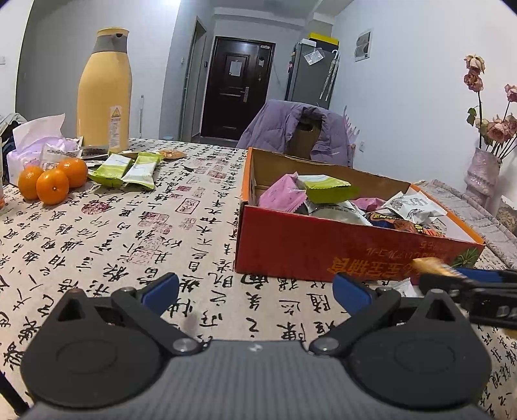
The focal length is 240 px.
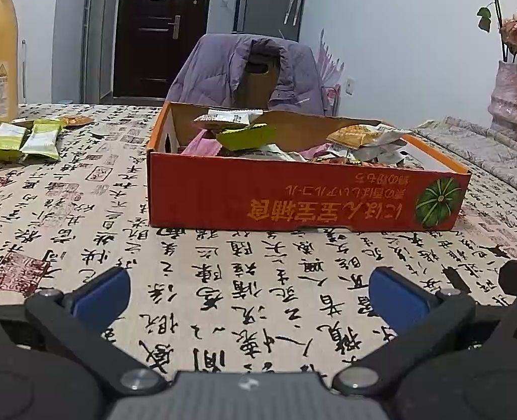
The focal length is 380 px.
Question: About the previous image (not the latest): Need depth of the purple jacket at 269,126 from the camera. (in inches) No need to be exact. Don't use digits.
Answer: Forty-five inches.

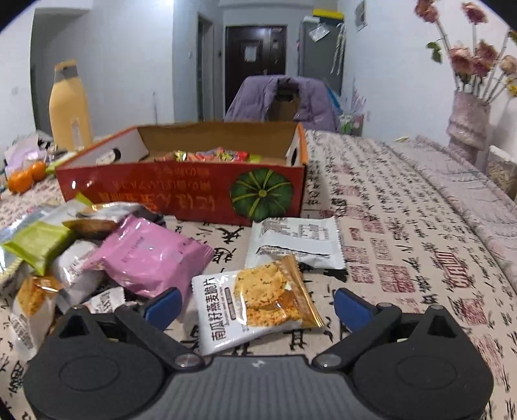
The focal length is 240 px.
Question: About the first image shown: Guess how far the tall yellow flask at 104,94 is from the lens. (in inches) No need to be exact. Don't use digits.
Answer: Fifteen inches.

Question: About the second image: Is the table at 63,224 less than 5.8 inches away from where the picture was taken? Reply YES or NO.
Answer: NO.

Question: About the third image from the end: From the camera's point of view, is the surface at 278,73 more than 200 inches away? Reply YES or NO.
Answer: NO.

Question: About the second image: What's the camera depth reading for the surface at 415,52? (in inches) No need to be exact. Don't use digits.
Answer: Fifty-four inches.

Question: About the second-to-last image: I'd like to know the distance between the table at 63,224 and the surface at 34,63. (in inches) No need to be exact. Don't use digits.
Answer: One hundred six inches.

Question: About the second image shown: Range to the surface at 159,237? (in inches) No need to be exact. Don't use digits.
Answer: Twelve inches.

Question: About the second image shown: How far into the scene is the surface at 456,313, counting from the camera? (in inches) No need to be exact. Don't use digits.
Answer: Three inches.

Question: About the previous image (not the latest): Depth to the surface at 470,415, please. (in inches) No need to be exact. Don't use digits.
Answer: Two inches.

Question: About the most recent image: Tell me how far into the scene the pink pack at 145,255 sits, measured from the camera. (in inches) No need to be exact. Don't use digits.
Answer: Six inches.

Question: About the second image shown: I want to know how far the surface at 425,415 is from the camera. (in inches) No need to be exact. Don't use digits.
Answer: Two inches.

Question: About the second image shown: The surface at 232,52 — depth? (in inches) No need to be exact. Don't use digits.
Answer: Forty-nine inches.

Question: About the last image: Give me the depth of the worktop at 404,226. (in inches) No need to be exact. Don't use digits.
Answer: Ten inches.

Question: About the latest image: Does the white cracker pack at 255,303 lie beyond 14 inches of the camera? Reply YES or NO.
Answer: NO.

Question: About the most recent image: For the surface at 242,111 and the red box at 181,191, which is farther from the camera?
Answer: The surface at 242,111.

